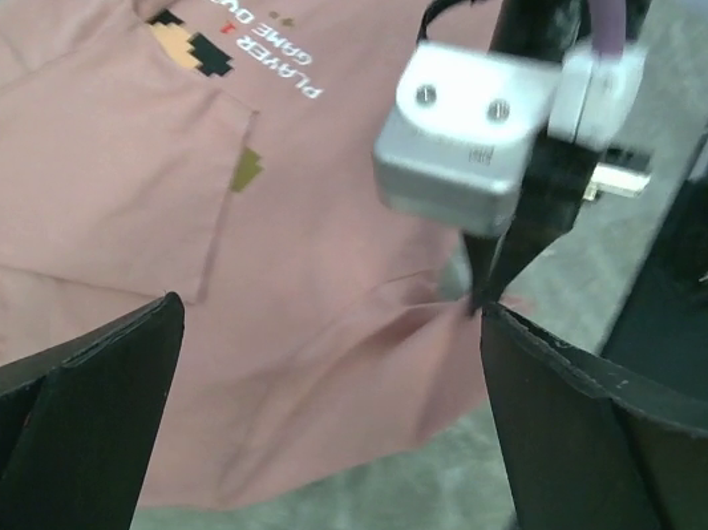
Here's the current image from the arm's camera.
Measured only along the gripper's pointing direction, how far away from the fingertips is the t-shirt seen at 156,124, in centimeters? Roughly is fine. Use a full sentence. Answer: The fingertips would draw even with the t-shirt seen at 156,124 after a forward move of 22 centimeters.
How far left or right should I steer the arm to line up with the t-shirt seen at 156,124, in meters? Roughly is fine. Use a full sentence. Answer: Centering the tool tip on the t-shirt seen at 156,124 calls for a sideways translation of 0.14 meters to the left.
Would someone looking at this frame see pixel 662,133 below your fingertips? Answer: No.
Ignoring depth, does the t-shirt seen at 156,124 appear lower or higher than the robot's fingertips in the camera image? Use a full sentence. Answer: In the camera image, the t-shirt seen at 156,124 appears higher than the robot's fingertips.
